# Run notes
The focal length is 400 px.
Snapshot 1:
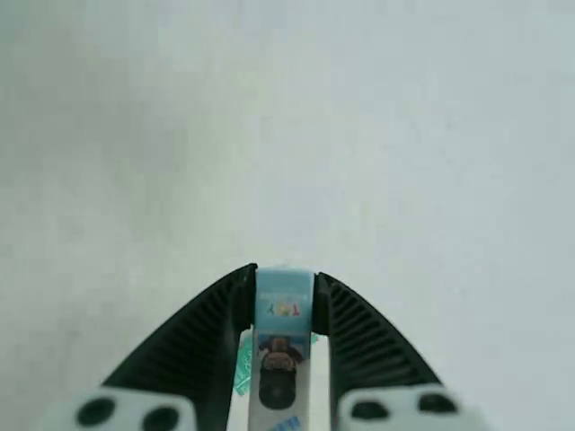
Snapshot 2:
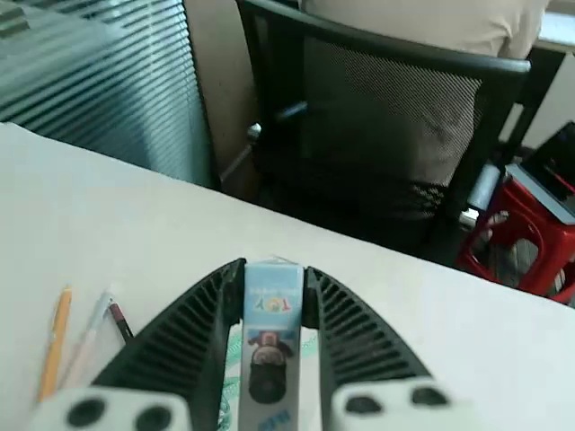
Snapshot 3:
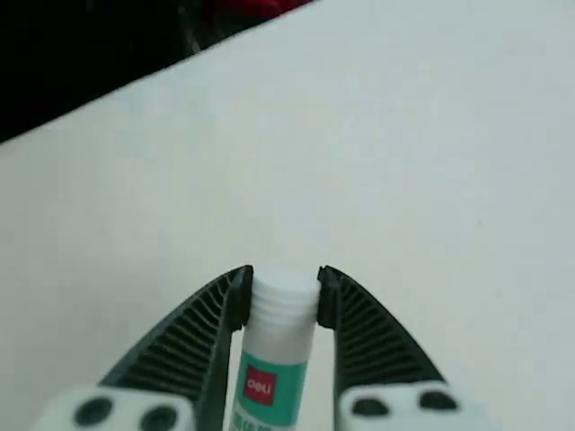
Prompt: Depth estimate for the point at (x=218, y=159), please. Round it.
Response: 14 inches

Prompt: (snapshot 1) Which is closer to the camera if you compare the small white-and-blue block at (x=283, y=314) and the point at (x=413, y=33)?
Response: The small white-and-blue block at (x=283, y=314)

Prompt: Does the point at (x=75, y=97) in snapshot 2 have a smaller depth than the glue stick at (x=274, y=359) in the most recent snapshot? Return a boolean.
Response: False

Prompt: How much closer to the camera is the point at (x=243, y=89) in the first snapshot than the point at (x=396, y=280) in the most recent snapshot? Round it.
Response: 4 inches

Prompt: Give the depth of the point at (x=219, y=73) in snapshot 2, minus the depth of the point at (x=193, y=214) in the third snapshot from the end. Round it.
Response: 40 inches

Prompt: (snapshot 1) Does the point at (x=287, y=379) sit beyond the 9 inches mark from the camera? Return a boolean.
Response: False

